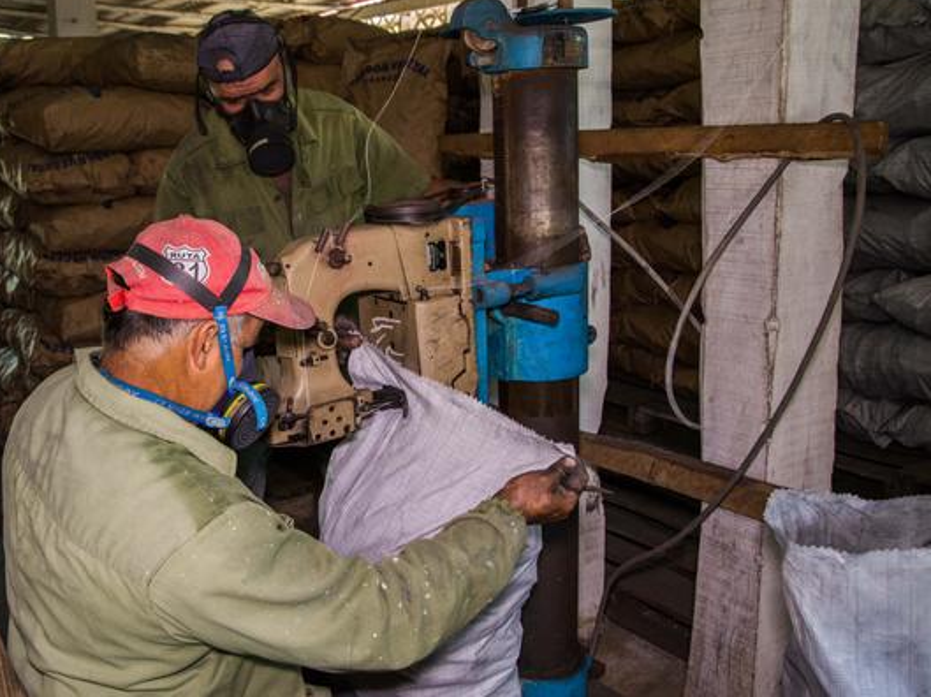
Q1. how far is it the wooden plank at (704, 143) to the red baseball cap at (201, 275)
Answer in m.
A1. approximately 0.95 metres

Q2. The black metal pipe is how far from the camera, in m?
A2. approximately 2.13 metres

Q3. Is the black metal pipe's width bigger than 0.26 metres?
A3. no

